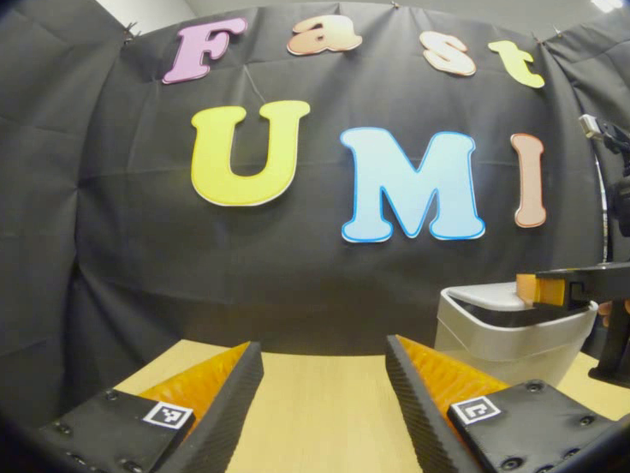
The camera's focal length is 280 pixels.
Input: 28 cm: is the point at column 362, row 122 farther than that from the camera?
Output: yes
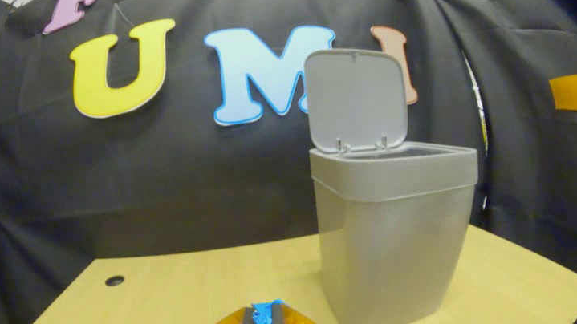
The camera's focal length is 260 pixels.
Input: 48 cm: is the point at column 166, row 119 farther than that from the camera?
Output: yes
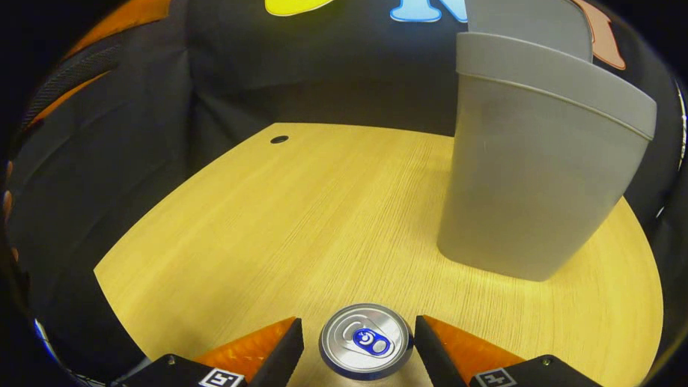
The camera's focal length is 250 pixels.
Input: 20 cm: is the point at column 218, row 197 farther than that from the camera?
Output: yes
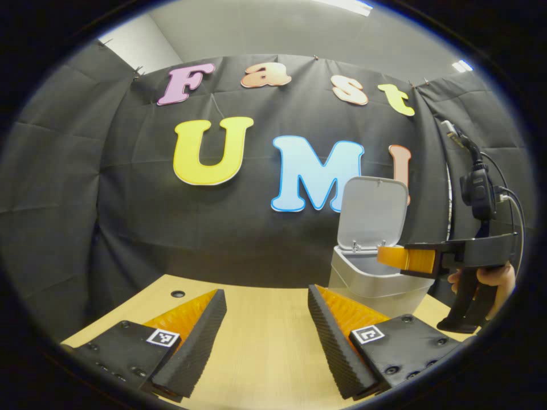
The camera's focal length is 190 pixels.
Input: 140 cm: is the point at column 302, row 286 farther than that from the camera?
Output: no
